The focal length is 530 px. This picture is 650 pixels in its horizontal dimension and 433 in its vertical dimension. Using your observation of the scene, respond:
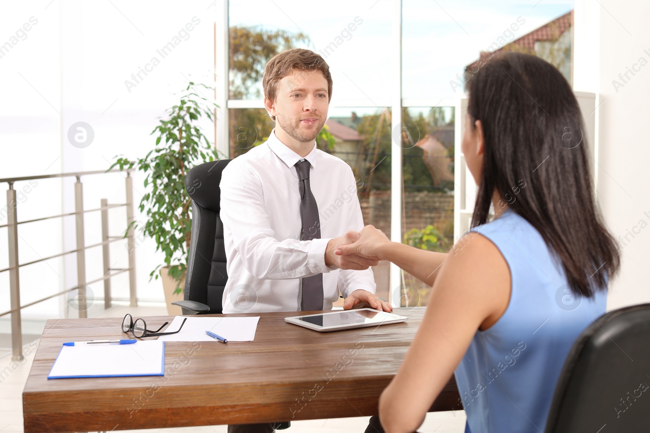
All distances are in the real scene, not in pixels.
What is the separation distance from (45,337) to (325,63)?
1.34 m

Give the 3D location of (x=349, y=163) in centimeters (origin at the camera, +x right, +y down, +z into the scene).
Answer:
(20, -43, 429)

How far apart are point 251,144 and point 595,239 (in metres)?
3.85

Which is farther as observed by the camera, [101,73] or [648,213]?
[101,73]

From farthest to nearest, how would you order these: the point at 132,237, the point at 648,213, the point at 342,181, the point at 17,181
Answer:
the point at 132,237
the point at 17,181
the point at 648,213
the point at 342,181

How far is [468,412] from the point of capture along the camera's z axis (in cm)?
94

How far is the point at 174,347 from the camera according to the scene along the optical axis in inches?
48.3

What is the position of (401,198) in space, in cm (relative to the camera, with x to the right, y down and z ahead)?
(62, -15, 430)

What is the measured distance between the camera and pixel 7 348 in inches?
140

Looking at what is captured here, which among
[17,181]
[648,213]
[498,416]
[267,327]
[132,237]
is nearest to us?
[498,416]

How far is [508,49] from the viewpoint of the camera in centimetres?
411

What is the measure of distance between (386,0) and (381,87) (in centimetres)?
68

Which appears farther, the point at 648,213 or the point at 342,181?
the point at 648,213

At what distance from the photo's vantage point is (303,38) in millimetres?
4219

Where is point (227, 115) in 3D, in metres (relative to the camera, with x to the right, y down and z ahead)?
(-0.82, -0.85, 4.42)

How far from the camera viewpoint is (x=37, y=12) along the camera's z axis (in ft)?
12.9

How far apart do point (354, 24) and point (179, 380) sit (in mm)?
3687

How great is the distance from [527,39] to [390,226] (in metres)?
1.77

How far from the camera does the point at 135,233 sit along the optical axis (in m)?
4.56

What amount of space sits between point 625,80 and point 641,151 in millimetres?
483

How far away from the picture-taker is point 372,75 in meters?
4.19

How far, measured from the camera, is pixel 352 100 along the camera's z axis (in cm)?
420

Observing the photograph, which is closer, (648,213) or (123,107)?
(648,213)
